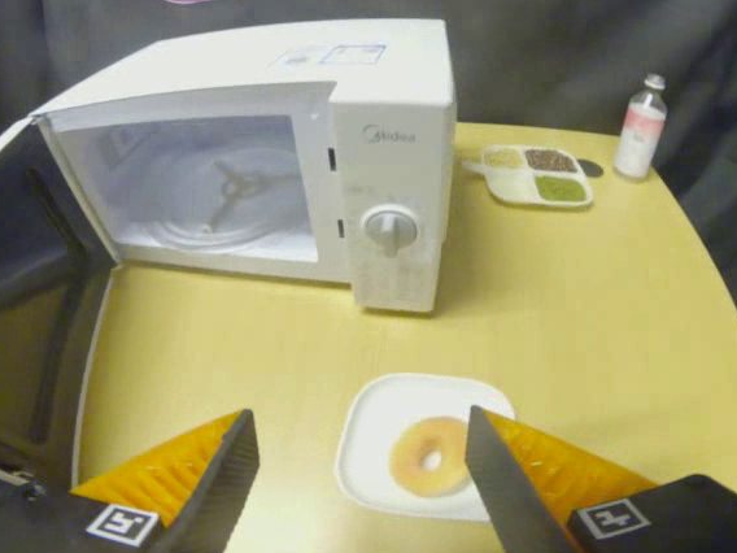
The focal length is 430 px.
true distance the point at (x=584, y=73) to the point at (x=616, y=112) (centimeters): 10.9
depth reading for the point at (x=552, y=462) (centimeters): 10.5
estimated depth of the point at (x=646, y=164) (centimeters): 51.6
nearer to lens (the point at (x=396, y=165) / the point at (x=571, y=314)): point at (x=396, y=165)
the point at (x=616, y=112) depth value (centimeters): 60.3
depth reading for the point at (x=113, y=444) (centimeters): 31.9
the point at (x=113, y=444) distance from the point at (x=552, y=462) (centimeters): 39.2
